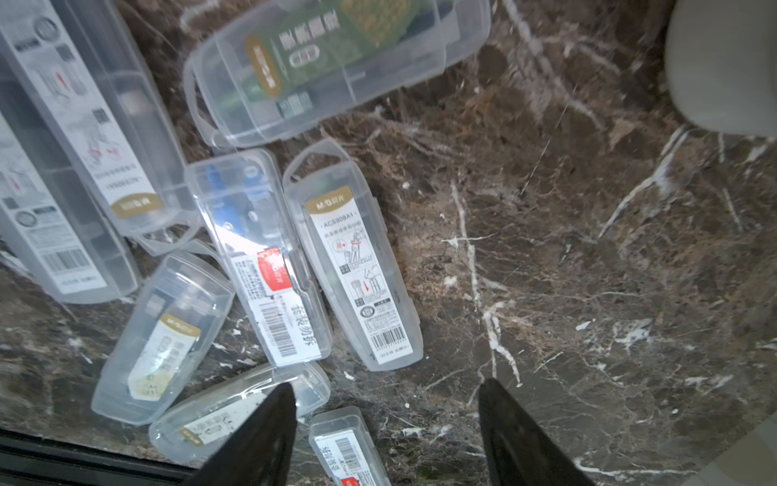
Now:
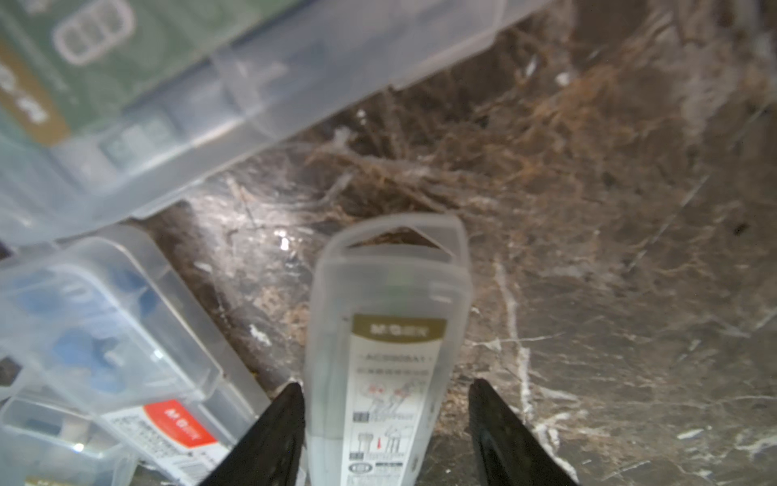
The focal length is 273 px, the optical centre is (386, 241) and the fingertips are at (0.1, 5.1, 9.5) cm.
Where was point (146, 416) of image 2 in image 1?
[256, 261]
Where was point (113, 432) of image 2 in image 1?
[232, 273]
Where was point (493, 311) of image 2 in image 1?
[452, 217]
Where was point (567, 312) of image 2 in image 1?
[493, 220]
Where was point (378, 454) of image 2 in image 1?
[371, 295]
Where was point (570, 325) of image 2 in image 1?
[495, 229]
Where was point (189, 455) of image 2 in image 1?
[271, 298]
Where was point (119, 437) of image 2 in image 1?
[235, 278]
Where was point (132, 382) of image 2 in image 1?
[257, 233]
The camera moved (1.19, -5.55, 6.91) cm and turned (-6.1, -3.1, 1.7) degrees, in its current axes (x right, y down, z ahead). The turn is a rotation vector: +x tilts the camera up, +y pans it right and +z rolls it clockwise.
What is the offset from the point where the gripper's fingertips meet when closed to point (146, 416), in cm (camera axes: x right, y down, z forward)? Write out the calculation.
In image 1: (256, 261)
Lens distortion: small
Without the rotation = (256, 261) rotated by (6.1, 3.1, -1.7) degrees = (274, 235)
Parallax in y = 235 - 416 = -181 px
Pixels from centre = 235 - 241 = -6 px
Depth = (focal length · move down - pixels from centre · move ahead) / parallax = (273 · (-5.55) - (-6) · 6.91) / (-181) = (-1515.15 - (-41.46)) / (-181) = -1473.69 / (-181) = 8.1 cm
Right of the camera ≈ -7.1 cm
Down from the camera ≈ 4.9 cm
From the fingertips = (right, down, depth) - fingertips = (-7.1, 4.9, 8.1) - (0.1, 5.1, 9.5) = (-7.2, -0.2, -1.4) cm
If I closed now, would that point be between the fingertips? no
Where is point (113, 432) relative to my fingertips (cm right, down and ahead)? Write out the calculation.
In image 1: (232, 273)
Lens distortion: small
Without the rotation = (232, 273) rotated by (6.1, 3.1, -1.7) degrees = (253, 247)
Parallax in y = 247 - 432 = -185 px
Pixels from centre = 247 - 241 = 6 px
Depth = (focal length · move down - pixels from centre · move ahead) / parallax = (273 · (-5.55) - 6 · 6.91) / (-185) = (-1515.15 - 41.46) / (-185) = -1556.61 / (-185) = 8.4 cm
Right of the camera ≈ -8.5 cm
Down from the camera ≈ 5.5 cm
From the fingertips = (right, down, depth) - fingertips = (-8.5, 5.5, 8.4) - (0.1, 5.1, 9.5) = (-8.6, 0.4, -1.1) cm
If I closed now, would that point be between the fingertips? no
